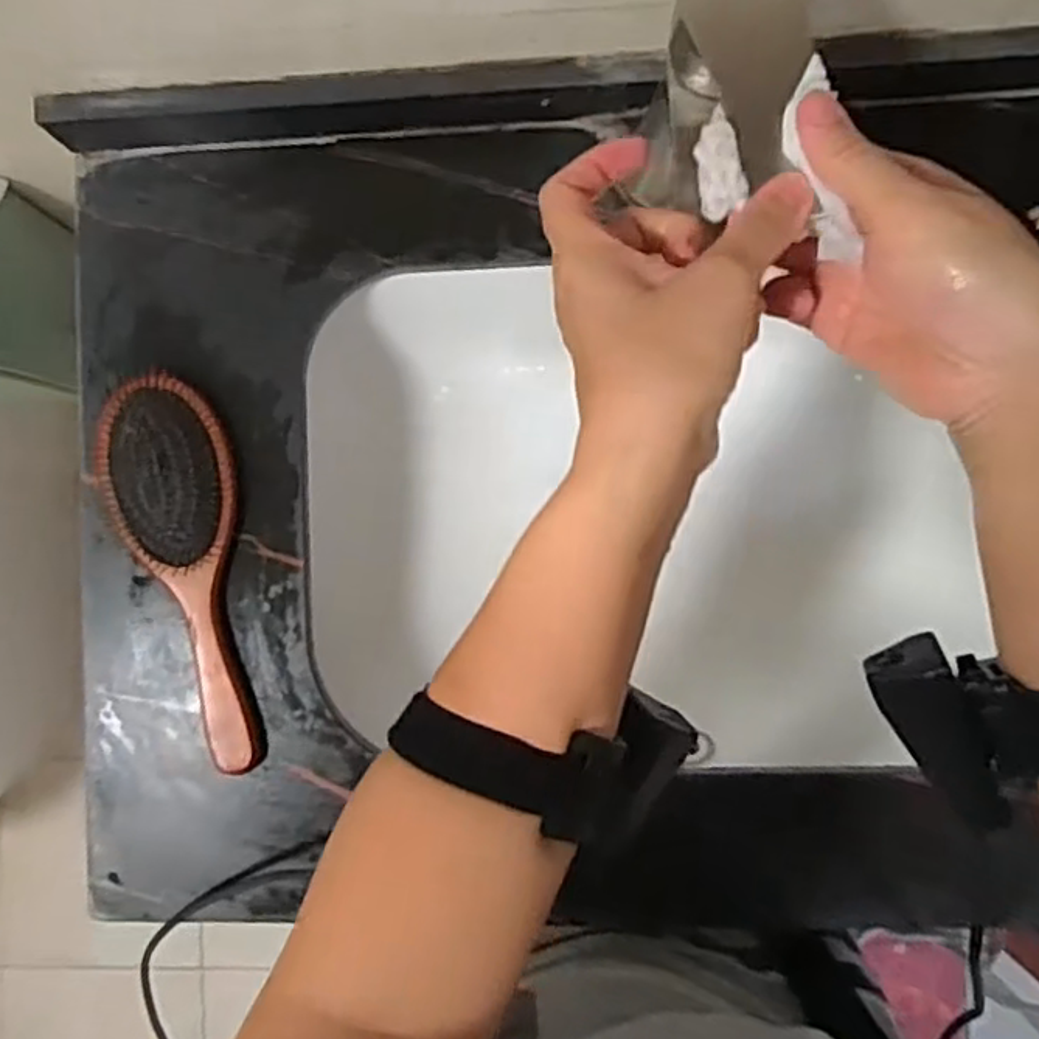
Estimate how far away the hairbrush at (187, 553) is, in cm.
53.5
